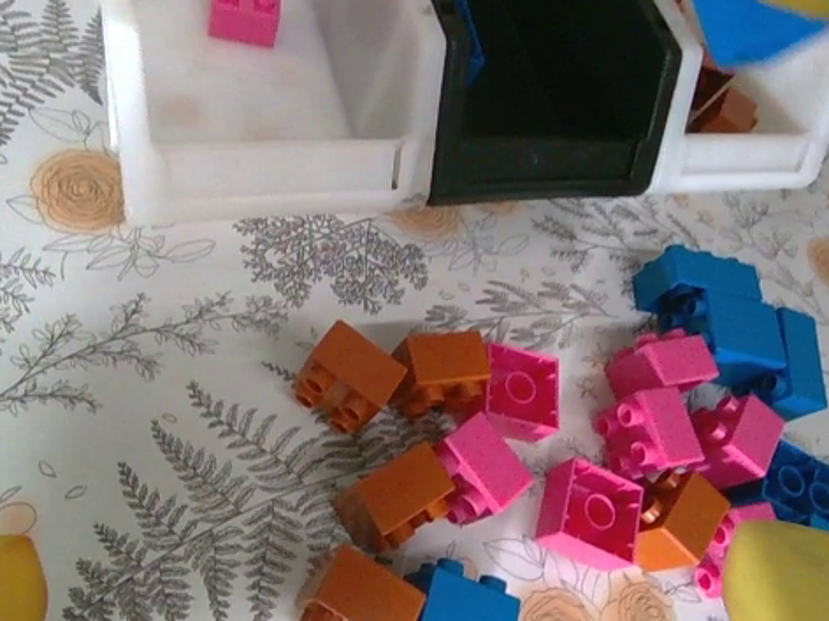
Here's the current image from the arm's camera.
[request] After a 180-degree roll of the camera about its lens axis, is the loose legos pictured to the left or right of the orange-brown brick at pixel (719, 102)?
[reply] Right.
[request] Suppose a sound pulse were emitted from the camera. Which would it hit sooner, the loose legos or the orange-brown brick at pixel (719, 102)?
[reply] The loose legos.
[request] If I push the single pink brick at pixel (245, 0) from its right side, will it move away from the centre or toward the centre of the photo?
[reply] Away from the centre.
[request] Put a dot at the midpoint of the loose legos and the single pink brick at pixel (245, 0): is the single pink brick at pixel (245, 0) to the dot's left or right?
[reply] Left.
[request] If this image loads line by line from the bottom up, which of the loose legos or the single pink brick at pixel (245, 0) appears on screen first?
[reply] The loose legos.
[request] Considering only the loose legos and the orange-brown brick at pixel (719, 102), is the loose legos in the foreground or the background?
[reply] The foreground.
